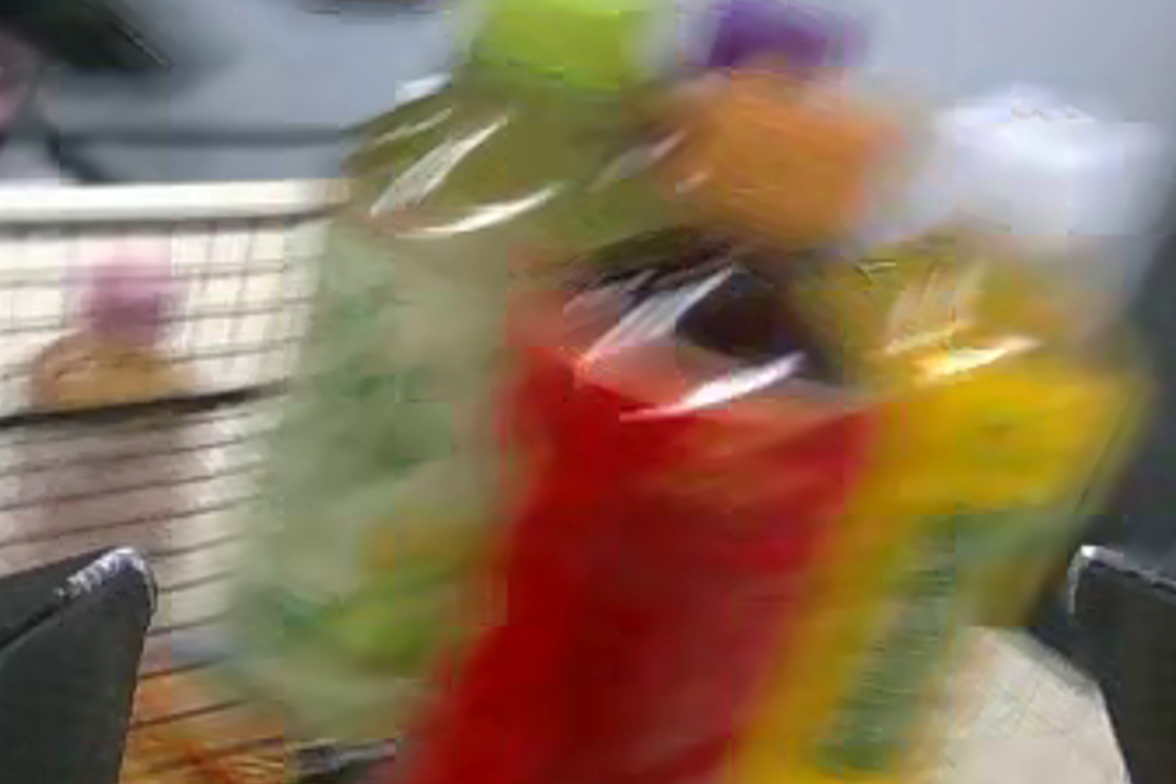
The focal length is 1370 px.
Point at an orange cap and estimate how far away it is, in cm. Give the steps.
Location: (775, 162)
Endpoints: (679, 128), (868, 191)
Apparent size = sqrt((868 - 679)**2 + (191 - 128)**2) = 199 px
Real size ~ 2.8 cm
Distance from the camera = focal length * real size / apparent size = 1370 * 2.8 / 199 = 19.3 cm
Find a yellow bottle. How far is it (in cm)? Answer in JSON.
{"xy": [1002, 369], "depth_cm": 22.2}
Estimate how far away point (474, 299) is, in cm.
22.7
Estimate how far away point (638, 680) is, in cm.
20.1
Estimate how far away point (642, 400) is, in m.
0.184
